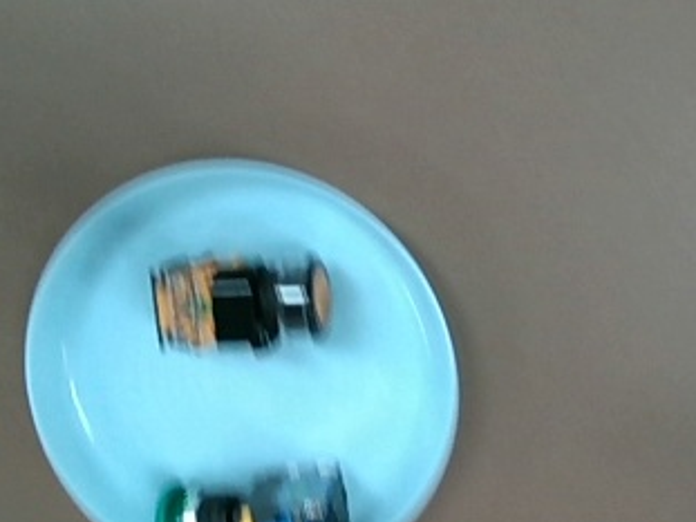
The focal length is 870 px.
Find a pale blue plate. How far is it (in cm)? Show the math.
Pixel: (135, 415)
Edges: (27, 375), (455, 375)
Span in the image = 455 − 27 = 428 px
Real span ≈ 18.4 cm
Distance = focal length × real span ÷ span in the image = 870 × 18.4 ÷ 428 = 37.4 cm
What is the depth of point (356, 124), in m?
0.355
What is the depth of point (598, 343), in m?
0.366
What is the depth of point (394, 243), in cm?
34.7
